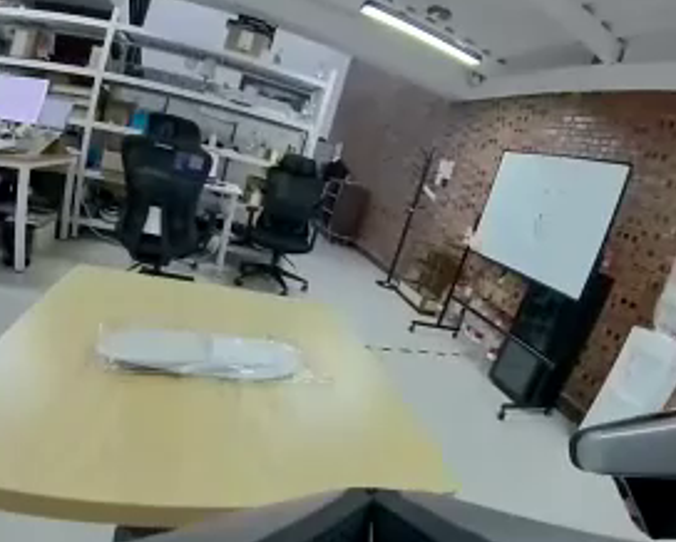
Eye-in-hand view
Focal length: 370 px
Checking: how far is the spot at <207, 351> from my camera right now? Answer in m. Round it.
0.5 m
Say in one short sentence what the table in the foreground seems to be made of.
The tabletop seems to be made of light-coloured wood.
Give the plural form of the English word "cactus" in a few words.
Cacti or cactuses
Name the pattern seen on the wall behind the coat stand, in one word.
Brick
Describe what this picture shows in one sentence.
A pale table with a flat white item in clear wrapping stands in a workspace with black office chairs, white shelves and a whiteboard on a wheeled stand.
